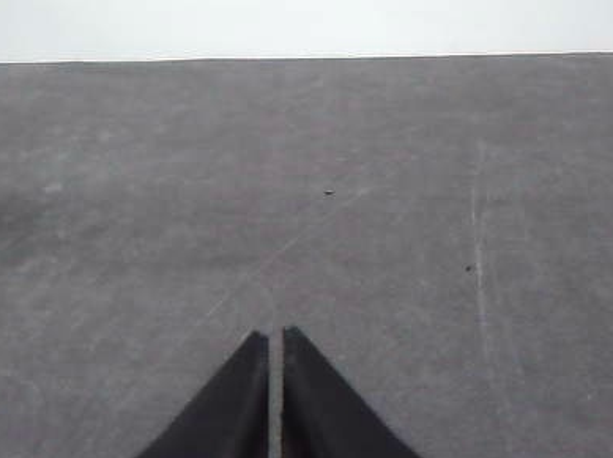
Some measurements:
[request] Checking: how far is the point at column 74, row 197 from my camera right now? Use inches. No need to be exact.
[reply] 18 in.
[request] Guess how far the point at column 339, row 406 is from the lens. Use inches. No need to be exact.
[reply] It's roughly 4 in from the lens.
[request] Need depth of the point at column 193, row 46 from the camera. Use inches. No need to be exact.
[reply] Roughly 28 in from the viewpoint.
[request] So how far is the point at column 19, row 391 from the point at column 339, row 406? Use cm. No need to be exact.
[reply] Approximately 26 cm.
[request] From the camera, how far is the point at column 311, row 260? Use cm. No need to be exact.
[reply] 40 cm, roughly.
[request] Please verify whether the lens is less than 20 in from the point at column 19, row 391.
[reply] yes
